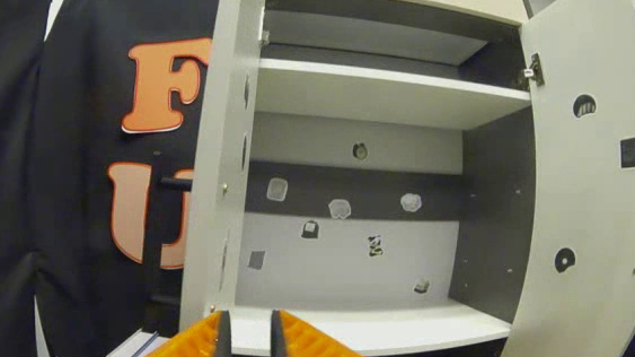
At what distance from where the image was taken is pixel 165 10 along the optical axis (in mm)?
715

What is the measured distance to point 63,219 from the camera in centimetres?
70.9

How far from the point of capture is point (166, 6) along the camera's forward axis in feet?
2.345

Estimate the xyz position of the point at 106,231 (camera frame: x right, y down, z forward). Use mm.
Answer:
(-477, 152, 724)

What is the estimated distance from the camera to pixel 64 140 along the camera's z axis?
0.701m

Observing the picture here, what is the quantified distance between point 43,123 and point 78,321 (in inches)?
23.57

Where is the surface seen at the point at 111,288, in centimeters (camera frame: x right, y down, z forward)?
(-47.7, 32.0, 73.2)

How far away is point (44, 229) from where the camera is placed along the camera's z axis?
0.704m

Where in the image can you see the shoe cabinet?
[382, 96]

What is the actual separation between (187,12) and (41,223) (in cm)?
70.2

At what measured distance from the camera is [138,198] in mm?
724

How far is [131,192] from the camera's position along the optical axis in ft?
2.367

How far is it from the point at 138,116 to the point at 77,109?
17.0cm

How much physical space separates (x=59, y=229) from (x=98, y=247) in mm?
121

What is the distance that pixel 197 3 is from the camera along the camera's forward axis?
28.41 inches
